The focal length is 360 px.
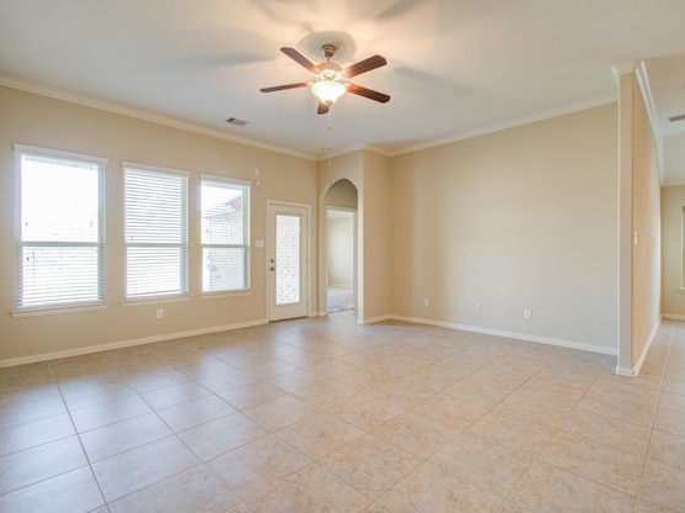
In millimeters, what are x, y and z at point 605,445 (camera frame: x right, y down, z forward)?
(1696, 1220, 2238)

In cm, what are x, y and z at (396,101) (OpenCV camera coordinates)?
(66, -187, 428)

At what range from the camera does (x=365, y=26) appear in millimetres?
2858

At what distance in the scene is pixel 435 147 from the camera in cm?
584

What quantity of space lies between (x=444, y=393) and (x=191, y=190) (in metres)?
4.32

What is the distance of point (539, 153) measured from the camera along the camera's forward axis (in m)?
4.66

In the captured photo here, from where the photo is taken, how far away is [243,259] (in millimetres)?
5883

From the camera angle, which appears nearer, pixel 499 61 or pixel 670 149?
pixel 499 61

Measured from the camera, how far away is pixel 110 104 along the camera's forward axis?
446 cm

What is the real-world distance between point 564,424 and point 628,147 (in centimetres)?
268

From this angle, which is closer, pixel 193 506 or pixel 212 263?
pixel 193 506

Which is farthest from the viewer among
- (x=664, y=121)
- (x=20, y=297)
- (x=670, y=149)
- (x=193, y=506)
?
(x=670, y=149)

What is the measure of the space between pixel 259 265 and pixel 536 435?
4.70 m

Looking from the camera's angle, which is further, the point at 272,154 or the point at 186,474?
the point at 272,154

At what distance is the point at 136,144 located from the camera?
473 centimetres

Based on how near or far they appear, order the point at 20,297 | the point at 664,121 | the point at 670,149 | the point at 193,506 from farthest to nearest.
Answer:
the point at 670,149, the point at 664,121, the point at 20,297, the point at 193,506

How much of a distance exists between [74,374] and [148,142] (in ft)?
9.65

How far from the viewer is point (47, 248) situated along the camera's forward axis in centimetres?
412

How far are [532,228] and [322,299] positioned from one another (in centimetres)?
387

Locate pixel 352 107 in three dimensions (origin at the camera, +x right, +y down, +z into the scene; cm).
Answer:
(13, -188, 451)

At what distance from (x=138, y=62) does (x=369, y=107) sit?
251 cm

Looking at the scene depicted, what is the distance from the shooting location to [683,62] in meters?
3.26

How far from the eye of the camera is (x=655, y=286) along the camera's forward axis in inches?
217
